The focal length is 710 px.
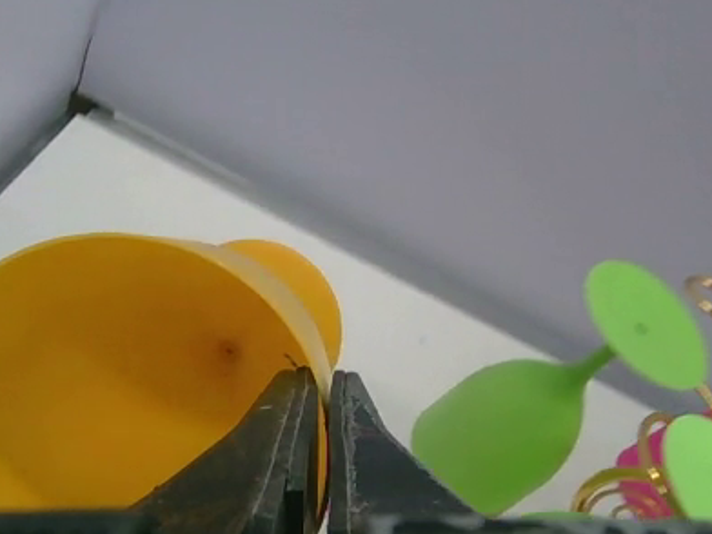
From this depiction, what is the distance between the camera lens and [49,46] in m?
0.669

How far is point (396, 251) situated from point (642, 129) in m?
0.301

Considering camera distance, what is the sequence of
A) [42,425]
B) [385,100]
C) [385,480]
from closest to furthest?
1. [385,480]
2. [42,425]
3. [385,100]

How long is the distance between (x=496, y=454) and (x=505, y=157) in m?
0.428

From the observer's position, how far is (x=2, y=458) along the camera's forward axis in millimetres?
153

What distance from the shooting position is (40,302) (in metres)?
0.154

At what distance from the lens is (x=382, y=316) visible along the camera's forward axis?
78.0 centimetres

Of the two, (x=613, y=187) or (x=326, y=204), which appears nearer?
(x=613, y=187)

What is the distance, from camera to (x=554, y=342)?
0.889m

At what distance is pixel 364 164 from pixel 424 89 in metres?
0.113

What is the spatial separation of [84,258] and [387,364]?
601 mm

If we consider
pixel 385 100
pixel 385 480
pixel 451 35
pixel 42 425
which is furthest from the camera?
pixel 385 100

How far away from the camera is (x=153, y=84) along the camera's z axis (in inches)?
30.83

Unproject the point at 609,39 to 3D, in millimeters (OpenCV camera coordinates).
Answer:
(230, -206, 652)

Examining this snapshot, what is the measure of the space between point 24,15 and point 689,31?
56.8 centimetres

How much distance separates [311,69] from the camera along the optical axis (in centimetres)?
73.4

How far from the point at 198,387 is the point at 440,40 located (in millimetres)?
573

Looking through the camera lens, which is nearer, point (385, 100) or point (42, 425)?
point (42, 425)

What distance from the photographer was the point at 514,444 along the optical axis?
15.33 inches

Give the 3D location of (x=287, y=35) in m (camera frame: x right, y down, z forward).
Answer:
(-0.068, -0.229, 0.714)

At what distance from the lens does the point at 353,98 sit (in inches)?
29.31

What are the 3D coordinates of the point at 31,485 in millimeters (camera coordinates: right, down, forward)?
(-74, 50, 158)

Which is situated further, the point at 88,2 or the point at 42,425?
the point at 88,2
